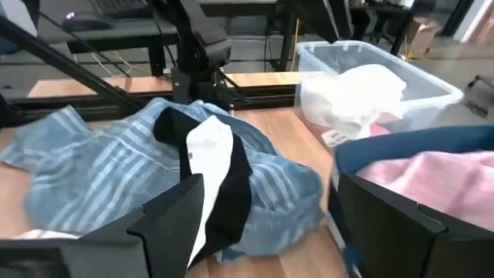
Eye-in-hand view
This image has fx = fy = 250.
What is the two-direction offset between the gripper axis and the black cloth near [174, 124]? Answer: It's 11.8 centimeters to the left and 4.7 centimeters down.
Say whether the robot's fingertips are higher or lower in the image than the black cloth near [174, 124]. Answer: In the image, the robot's fingertips appear lower than the black cloth near [174, 124].
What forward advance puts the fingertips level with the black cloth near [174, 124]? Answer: The black cloth near [174, 124]: 23.4 centimeters.
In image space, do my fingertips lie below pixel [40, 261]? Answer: No.
